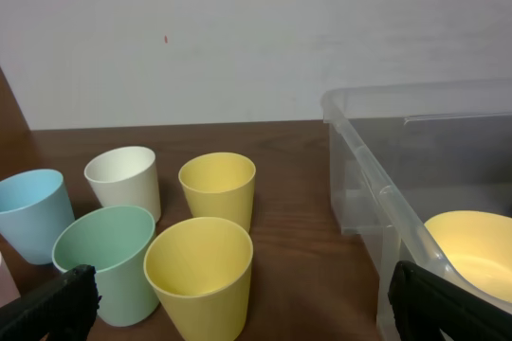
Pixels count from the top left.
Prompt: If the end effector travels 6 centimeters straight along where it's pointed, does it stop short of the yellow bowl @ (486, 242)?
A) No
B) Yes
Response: B) Yes

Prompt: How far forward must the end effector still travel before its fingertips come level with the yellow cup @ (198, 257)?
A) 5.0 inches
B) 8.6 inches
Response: A) 5.0 inches

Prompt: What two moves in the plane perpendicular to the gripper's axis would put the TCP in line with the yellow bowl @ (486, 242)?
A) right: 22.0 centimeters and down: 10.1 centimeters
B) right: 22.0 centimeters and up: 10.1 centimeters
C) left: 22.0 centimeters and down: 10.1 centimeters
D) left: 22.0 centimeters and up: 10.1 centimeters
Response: A) right: 22.0 centimeters and down: 10.1 centimeters

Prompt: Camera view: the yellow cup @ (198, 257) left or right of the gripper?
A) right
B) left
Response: B) left

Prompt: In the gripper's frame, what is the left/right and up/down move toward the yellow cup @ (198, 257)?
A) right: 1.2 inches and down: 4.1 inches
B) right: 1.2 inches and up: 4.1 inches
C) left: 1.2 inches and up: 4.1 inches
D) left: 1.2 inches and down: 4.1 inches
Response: D) left: 1.2 inches and down: 4.1 inches

